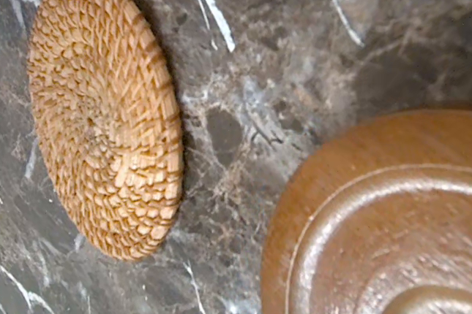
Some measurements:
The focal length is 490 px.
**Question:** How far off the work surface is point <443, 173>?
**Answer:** ~1.5 centimetres.

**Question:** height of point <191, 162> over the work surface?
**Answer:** ~0.0 centimetres.

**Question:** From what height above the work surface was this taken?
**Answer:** ~9.9 centimetres.

